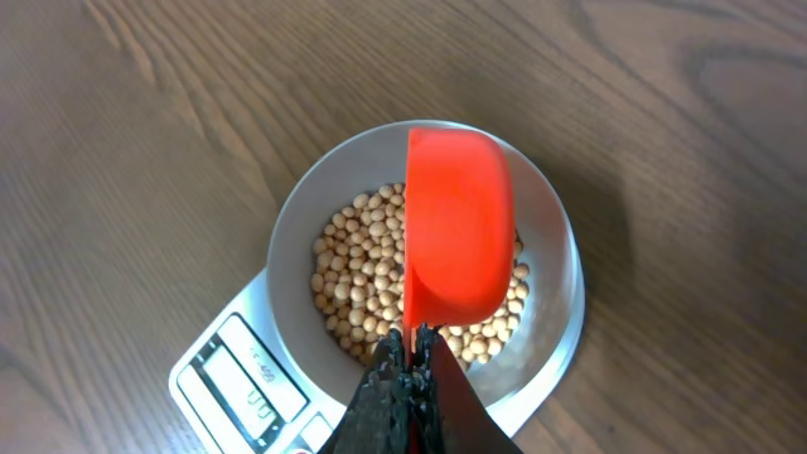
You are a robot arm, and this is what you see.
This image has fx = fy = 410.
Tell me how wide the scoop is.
My estimate is 2.9 centimeters.
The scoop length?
Estimated 5.5 centimeters.
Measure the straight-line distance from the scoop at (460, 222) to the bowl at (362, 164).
9.0 centimeters
